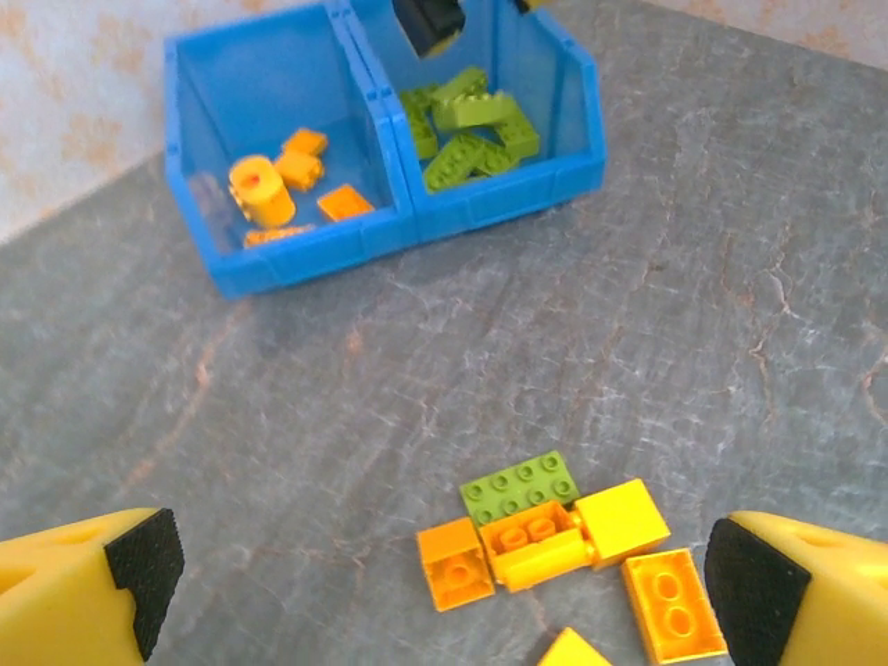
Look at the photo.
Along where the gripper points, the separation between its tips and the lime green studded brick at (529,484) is 7.1 in.
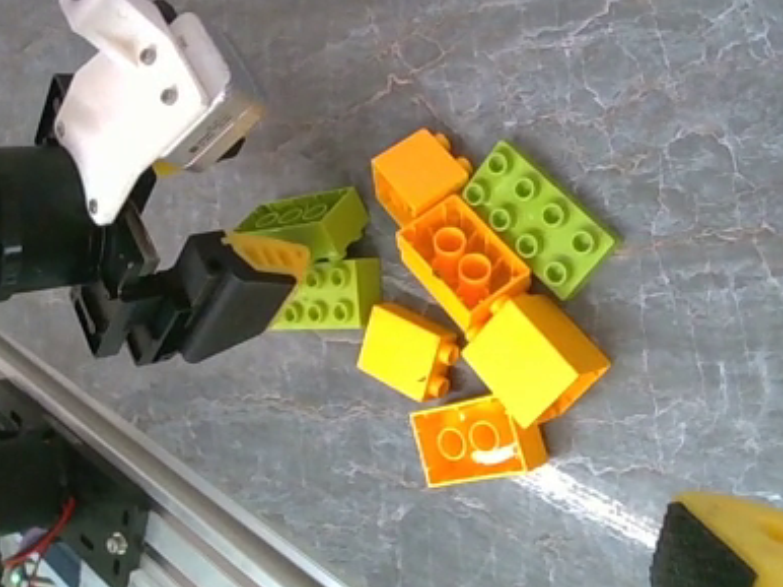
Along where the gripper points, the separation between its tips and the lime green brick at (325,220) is 10.1 in.
